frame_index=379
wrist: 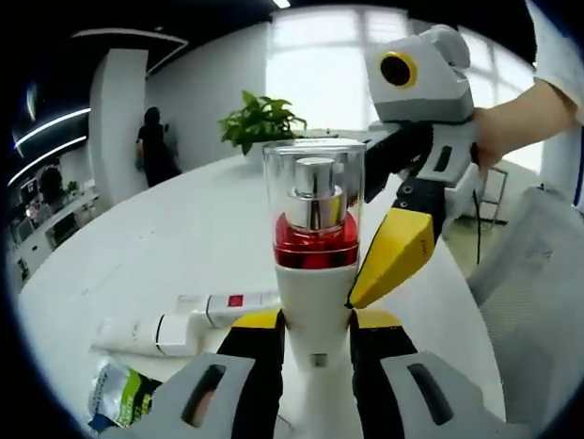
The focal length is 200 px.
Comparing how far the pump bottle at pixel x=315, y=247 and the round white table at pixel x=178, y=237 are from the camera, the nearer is the pump bottle.
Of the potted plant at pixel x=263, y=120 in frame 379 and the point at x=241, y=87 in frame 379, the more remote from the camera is the point at x=241, y=87 in frame 379.
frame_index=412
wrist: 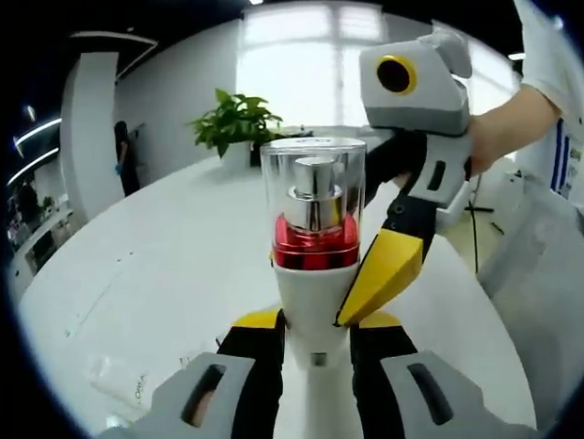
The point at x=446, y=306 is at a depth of 16.2 centimetres.
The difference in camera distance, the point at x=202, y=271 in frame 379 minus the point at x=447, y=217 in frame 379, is 18.3 centimetres.
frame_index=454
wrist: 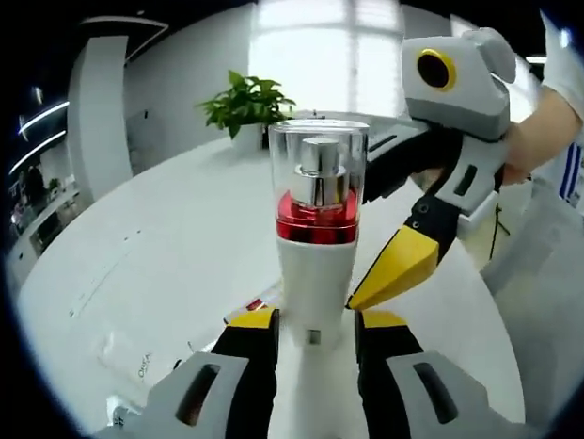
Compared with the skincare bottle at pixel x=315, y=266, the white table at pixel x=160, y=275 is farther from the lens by 13.4 centimetres.
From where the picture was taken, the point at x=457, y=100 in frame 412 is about 6.7 centimetres away.
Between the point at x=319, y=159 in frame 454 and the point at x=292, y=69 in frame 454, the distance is 220.8 centimetres.
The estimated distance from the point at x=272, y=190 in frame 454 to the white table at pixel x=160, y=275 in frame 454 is 29.8 centimetres.
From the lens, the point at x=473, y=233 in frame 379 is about 145.7 centimetres away.
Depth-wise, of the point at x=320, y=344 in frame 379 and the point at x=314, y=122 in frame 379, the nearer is the point at x=320, y=344 in frame 379.
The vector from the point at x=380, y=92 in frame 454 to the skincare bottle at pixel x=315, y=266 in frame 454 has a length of 223.6 centimetres.
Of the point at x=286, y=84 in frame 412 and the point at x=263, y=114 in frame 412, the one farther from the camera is the point at x=286, y=84 in frame 412.
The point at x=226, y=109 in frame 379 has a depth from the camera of 210.1 centimetres.
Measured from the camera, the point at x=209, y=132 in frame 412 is 70.3 centimetres away.
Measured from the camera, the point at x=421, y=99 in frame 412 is 8.4 centimetres away.
